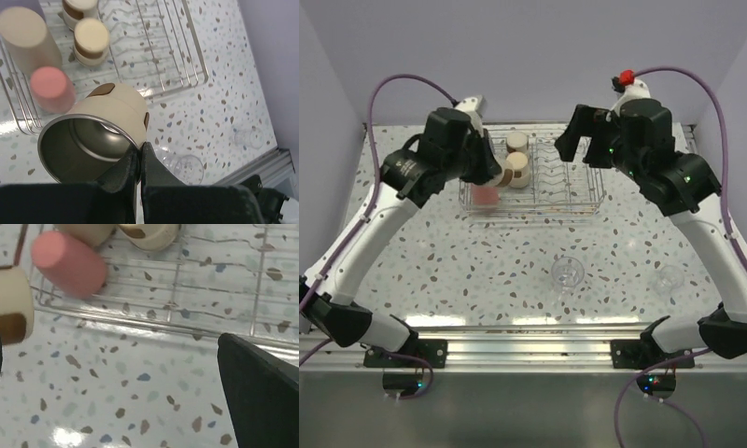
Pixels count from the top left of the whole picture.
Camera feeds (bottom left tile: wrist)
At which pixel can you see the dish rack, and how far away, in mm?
[267,253], 520 mm

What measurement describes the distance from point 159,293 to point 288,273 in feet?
0.576

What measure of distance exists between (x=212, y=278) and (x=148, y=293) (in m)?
0.094

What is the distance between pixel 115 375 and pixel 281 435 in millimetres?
463

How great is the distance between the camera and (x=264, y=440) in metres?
0.112

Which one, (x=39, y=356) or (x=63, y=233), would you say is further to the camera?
(x=39, y=356)

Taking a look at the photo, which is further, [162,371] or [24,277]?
[162,371]

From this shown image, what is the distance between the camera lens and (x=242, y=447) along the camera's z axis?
129 mm

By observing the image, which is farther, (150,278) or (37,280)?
(37,280)

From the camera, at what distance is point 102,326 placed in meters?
0.571

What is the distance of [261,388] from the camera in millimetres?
112

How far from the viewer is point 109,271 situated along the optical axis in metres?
0.580

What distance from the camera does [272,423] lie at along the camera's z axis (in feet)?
0.346

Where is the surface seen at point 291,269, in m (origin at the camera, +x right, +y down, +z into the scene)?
(0.188, -0.089, 0.509)

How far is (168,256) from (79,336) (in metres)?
0.184

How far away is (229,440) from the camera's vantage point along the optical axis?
0.503 m

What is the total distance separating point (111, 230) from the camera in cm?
55.3

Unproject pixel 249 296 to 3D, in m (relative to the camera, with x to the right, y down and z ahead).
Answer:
(0.134, -0.054, 0.519)
